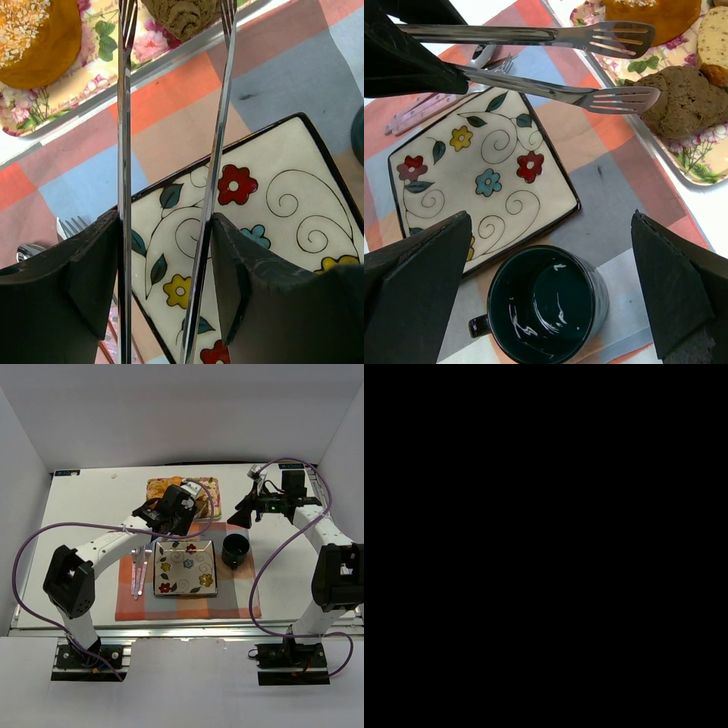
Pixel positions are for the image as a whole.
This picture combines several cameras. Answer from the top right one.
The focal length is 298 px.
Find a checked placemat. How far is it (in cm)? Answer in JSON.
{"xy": [624, 182], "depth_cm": 31.5}
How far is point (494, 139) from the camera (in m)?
0.38
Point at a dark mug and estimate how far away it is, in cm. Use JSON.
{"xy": [544, 307], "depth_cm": 28.7}
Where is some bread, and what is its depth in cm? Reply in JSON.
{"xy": [688, 98], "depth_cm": 26.8}
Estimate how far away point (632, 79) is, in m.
0.35
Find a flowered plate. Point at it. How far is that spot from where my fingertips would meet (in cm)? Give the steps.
Where the fingertips would meet: at (550, 219), depth ~ 14.9 cm
Flowered plate: at (484, 163), depth ~ 36.9 cm
Forward = object depth - fingertip depth = 36.9 - 14.9 = 22.0 cm
Right of the fingertips ~ -9.2 cm
Down from the fingertips ~ -4.5 cm
Distance = sqrt(forward**2 + right**2 + down**2) = sqrt(22.0**2 + (-9.2)**2 + (-4.5)**2) = 24.3 cm
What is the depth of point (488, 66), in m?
0.43
